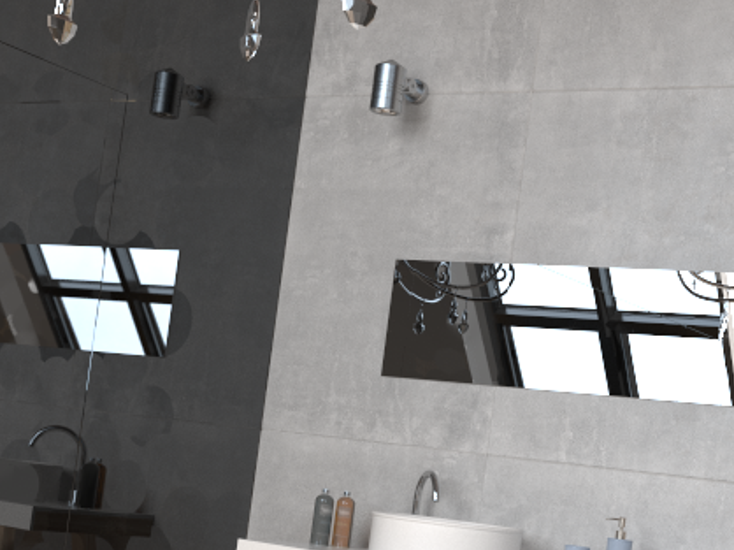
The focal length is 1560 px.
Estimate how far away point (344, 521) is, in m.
4.727
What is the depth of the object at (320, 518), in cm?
471.2
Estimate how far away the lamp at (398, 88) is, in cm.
493.3
